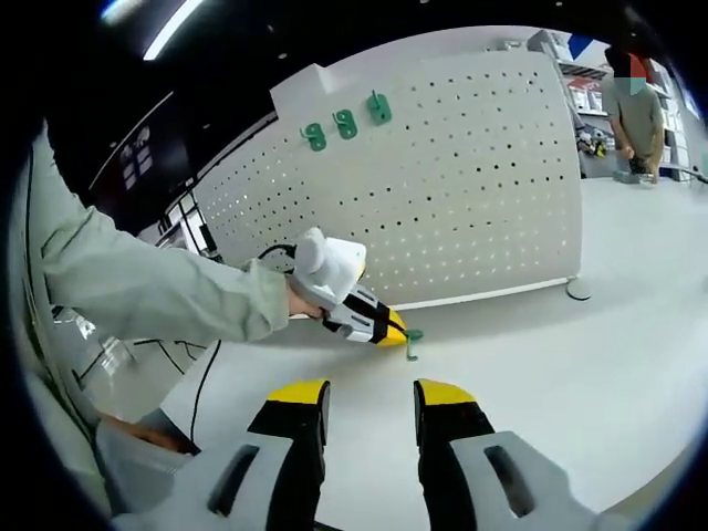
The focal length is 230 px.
Q1. I want to know how far pixel (347, 249) is from the camera. Answer in cm. Number only.
A1. 25.3

Q2. Length of the straight line joining pixel (461, 347) and pixel (537, 151)? Answer in cm. Number only.
A2. 29.1

Q3. How far would I have to move to get from pixel (440, 335) to pixel (408, 441) in a straight line? Answer in cm. Number only.
A3. 16.5

Q4. Which would the camera see as farther away: pixel (440, 335) or pixel (408, 441)?
A4. pixel (440, 335)

